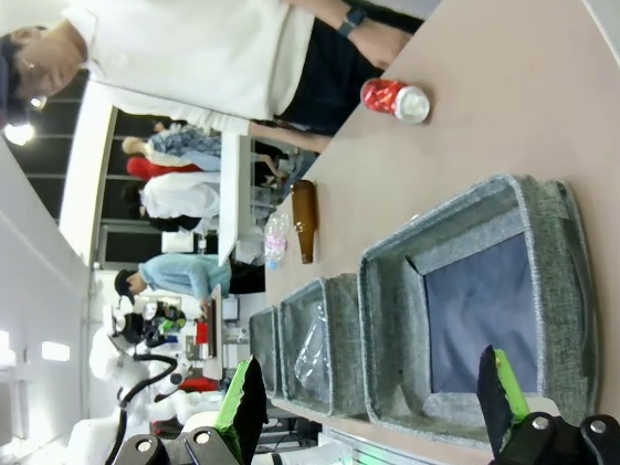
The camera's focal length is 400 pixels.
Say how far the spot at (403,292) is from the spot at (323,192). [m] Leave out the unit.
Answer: 0.388
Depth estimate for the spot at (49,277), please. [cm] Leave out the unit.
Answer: 362.3
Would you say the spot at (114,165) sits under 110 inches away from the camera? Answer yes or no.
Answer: no
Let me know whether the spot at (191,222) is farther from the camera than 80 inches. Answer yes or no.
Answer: yes
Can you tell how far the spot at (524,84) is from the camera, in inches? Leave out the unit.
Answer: 13.8
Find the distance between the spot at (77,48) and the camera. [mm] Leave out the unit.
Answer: 680
